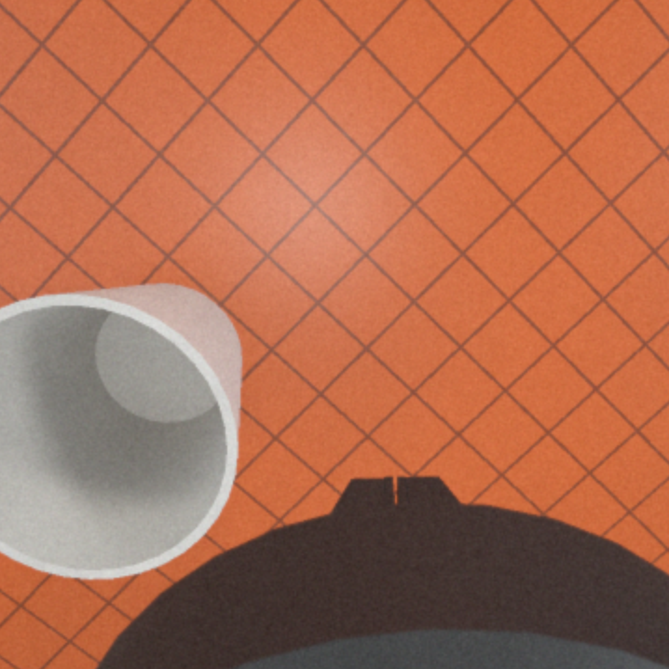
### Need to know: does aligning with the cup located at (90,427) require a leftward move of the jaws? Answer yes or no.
Yes.

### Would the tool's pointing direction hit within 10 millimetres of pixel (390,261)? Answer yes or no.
No.

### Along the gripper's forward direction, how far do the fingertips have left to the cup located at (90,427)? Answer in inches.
Roughly 4.4 inches.

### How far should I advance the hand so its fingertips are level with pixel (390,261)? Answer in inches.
Roughly 5.6 inches.

